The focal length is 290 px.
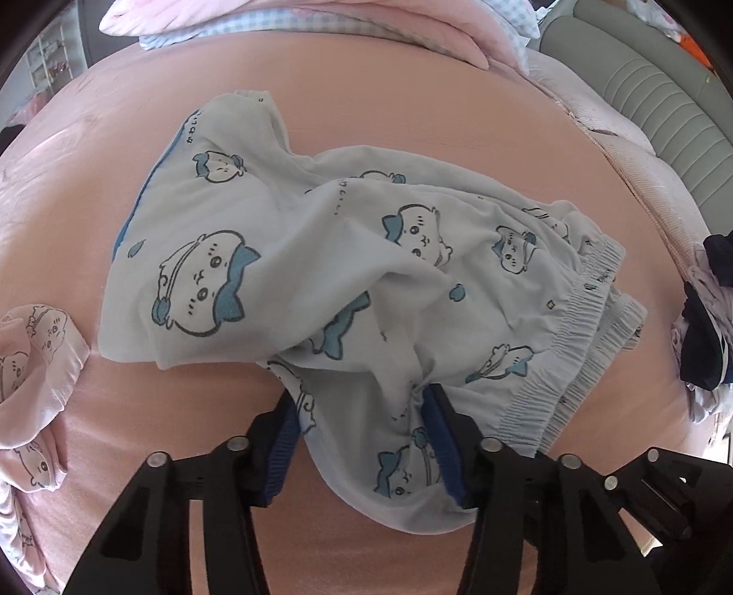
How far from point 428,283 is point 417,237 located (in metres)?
0.023

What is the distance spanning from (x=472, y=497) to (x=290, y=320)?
77mm

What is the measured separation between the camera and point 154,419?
0.374ft

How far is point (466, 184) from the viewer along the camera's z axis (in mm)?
150

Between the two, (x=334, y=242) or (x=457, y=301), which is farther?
(x=457, y=301)

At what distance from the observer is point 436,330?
12.1cm

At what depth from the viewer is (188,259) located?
8.8 centimetres

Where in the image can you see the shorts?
(348, 294)

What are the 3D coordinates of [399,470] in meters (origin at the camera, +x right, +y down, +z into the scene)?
(0.014, 0.071, 0.100)

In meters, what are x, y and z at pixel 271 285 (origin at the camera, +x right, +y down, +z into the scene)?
(-0.030, -0.004, 0.087)

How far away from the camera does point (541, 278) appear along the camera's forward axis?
0.421 feet

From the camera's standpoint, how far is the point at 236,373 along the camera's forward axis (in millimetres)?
134

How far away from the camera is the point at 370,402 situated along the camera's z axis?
0.342 feet

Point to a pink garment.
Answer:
[29, 377]

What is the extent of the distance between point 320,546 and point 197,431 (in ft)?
0.298

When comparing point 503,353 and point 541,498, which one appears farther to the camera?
point 503,353

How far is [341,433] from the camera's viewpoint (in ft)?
0.322

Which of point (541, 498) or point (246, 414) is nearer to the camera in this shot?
point (541, 498)

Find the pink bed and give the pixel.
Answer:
(377, 99)

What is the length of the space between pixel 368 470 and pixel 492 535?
0.232ft
